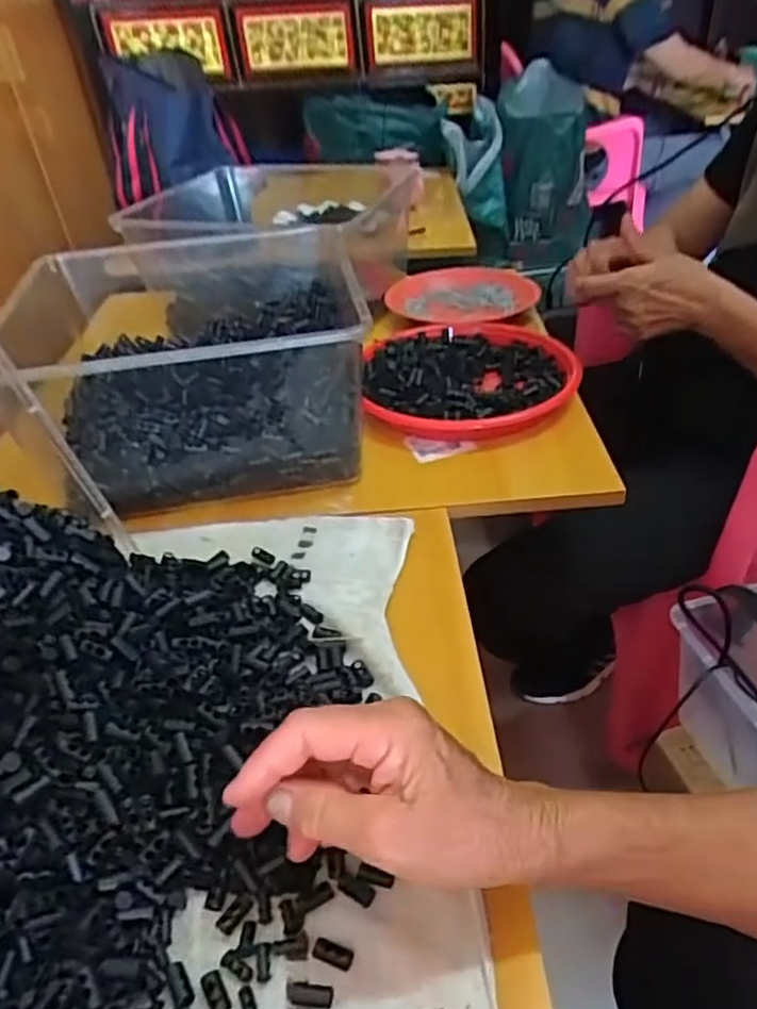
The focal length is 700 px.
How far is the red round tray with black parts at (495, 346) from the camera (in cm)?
76.4
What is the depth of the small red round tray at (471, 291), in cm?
95.0
